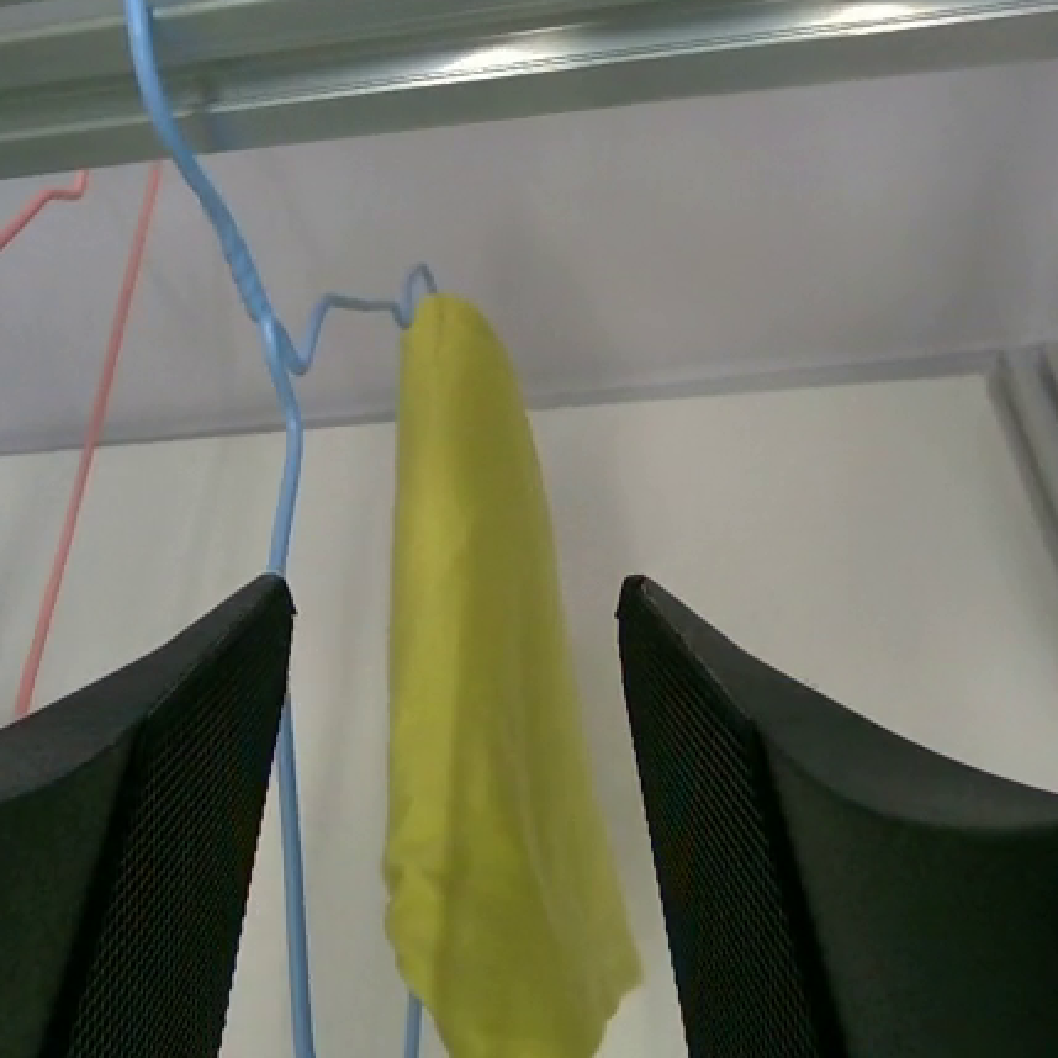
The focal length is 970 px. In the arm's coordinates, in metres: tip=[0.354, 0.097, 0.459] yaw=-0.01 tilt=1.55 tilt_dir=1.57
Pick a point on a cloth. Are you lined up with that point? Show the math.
Cloth: at (511, 935)
Going straight down, the gripper lands at: (587, 904)
Error right in the image ≈ -0.018 m
Error up in the image ≈ -0.017 m
Image right, in the arm's axes = (cos(yaw), sin(yaw)) = (cos(-0.01), sin(-0.01)) = (1.000, -0.010)
Image up, in the arm's axes = (-sin(yaw), cos(yaw)) = (0.010, 1.000)
Move = error right × image right + error up × image up = -0.018 × (1.000, -0.010) + (-0.017) × (0.010, 1.000) = (-0.018, -0.017) m
Goal = tip + move = (0.354, 0.097) + (-0.018, -0.017) = (0.336, 0.080) m
Distance to move = √((-0.018)² + (-0.017)²) = 0.025 m
Lined up (within 0.02 m)? 0.025 ≥ 0.02, so no
